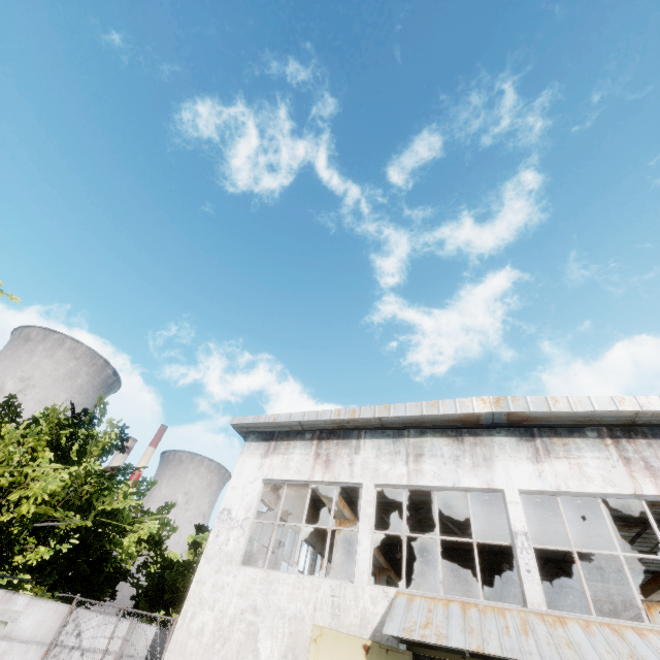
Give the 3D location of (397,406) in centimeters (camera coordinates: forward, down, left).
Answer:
(1157, 269, -237)

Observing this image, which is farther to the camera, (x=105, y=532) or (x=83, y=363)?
(x=83, y=363)

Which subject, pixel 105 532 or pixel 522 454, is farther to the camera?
pixel 105 532

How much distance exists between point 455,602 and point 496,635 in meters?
1.32

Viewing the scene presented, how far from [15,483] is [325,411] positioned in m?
9.77

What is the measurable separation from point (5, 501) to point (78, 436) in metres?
2.66

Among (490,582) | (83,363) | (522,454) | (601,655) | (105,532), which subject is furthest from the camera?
(83,363)

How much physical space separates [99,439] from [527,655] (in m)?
12.6

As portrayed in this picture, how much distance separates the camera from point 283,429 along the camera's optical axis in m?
13.1

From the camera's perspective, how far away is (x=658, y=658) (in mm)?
5836

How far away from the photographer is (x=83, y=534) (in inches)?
518

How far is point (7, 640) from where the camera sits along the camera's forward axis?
30.5 feet

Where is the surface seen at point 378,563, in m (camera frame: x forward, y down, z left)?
(18.48, 13.08, -2.74)

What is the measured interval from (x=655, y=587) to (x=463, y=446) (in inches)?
490

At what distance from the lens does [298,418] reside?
12.5 m

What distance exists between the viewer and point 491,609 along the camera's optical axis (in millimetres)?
7426

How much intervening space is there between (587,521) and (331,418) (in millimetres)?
12656

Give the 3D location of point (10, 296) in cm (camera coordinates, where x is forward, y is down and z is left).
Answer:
(434, -44, 420)

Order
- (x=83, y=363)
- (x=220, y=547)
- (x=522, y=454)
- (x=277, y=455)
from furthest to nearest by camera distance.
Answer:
(x=83, y=363)
(x=277, y=455)
(x=220, y=547)
(x=522, y=454)

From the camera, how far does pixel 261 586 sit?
9406mm

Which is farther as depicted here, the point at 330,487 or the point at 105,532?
the point at 105,532

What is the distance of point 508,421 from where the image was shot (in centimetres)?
1058

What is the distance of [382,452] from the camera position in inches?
441
